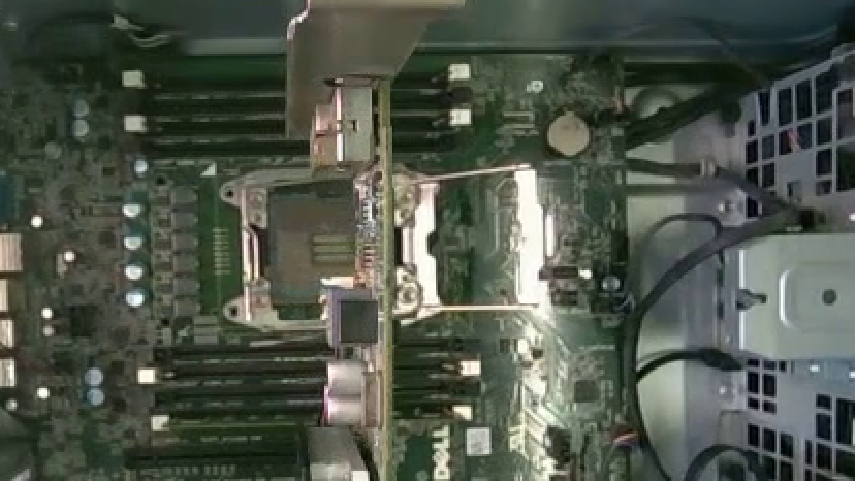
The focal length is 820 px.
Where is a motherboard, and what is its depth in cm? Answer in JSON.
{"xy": [162, 246], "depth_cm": 38.2}
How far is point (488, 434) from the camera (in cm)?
39.3
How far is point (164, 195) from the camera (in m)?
0.382
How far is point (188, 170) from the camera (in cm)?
38.2
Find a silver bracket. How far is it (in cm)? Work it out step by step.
Location: (818, 294)
Opposite edges: (844, 234), (850, 356)
Span in the image = sqrt((850 - 844)^2 + (356 - 234)^2) = 122 px
Real span ≈ 4.8 cm
Depth = focal length * real span / span in the image = 820 * 4.8 / 122 = 32.3 cm
